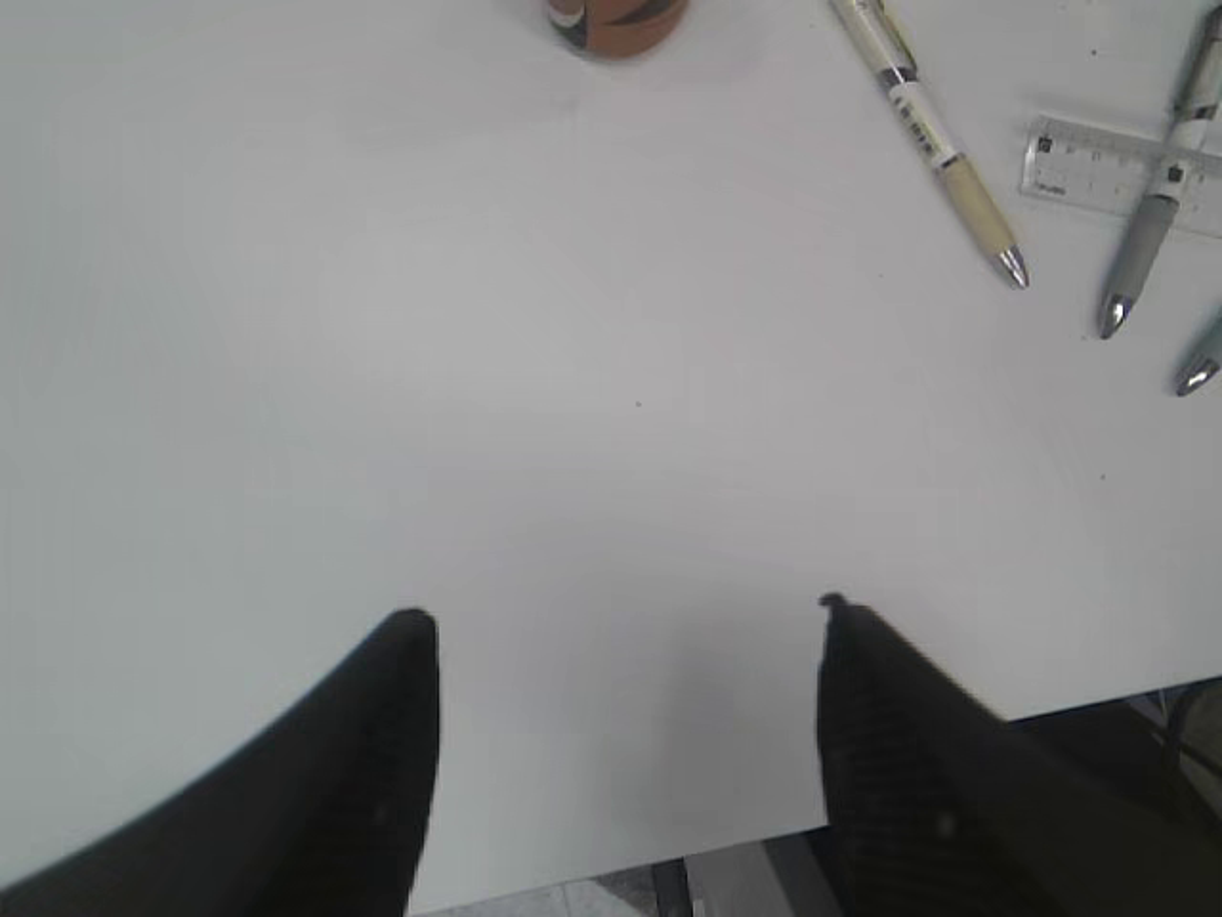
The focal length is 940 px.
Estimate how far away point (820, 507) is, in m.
0.357
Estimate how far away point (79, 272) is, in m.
0.347
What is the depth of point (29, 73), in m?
0.346
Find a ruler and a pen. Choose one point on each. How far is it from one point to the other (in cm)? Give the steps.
Ruler: pixel (1083, 167), depth ≈ 35.6 cm
Pen: pixel (875, 37), depth ≈ 34.7 cm
Offset across the image ≈ 9.2 cm
Depth offset = 35.6 - 34.7 = 0.9 cm
Distance = sqrt(offset across the image^2 + depth offset^2) = sqrt(9.2^2 + 0.9^2) = 9.2 cm
